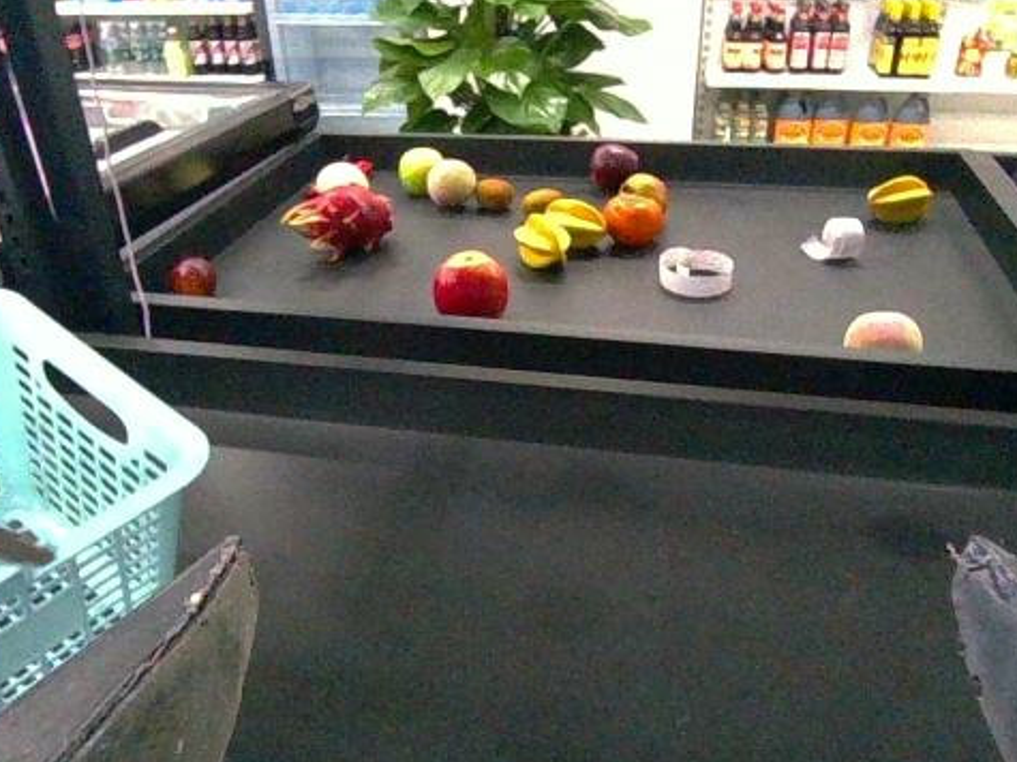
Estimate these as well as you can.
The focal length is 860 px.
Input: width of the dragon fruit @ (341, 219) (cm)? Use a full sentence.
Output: From the image, the width of the dragon fruit @ (341, 219) is estimated at 10.0 cm.
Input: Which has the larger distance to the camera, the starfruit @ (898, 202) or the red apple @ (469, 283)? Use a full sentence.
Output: Comparing the red apple @ (469, 283) and the starfruit @ (898, 202), the more distant object is the starfruit.
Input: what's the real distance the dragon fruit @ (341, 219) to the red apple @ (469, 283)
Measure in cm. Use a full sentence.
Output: Between the dragon fruit @ (341, 219) and the red apple @ (469, 283), the distance is 30.5 cm.
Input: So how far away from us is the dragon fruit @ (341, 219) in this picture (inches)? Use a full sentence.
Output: Relative to the camera, the dragon fruit @ (341, 219) sits at a depth of 50.3 in.
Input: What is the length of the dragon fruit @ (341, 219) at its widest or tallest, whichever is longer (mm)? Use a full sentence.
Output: The longest visible dimension of the dragon fruit @ (341, 219) is 144 mm.
